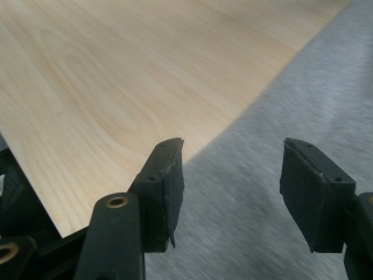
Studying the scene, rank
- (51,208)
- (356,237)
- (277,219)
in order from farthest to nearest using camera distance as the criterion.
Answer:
(51,208), (277,219), (356,237)

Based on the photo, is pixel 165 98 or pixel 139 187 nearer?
pixel 139 187

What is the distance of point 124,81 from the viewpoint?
0.185 metres

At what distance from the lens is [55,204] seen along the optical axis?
140mm

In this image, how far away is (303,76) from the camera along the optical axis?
0.164m

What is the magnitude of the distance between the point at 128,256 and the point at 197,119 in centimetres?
11.4

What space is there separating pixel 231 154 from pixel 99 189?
7.4 centimetres

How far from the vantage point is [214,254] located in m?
0.115

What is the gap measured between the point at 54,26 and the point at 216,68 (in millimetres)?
158

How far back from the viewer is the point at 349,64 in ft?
0.528

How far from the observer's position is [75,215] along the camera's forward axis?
0.135 metres

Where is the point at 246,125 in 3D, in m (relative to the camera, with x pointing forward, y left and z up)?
(0.149, -0.036, 0.009)

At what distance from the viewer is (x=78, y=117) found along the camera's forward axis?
0.171m

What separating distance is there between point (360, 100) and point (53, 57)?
22.6cm

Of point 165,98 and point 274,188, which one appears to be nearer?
point 274,188

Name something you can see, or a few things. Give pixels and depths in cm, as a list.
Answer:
- grey cloth (371, 88): 14.9 cm

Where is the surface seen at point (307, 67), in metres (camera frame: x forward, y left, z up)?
(0.167, -0.083, 0.050)

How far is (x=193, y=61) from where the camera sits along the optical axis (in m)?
0.187
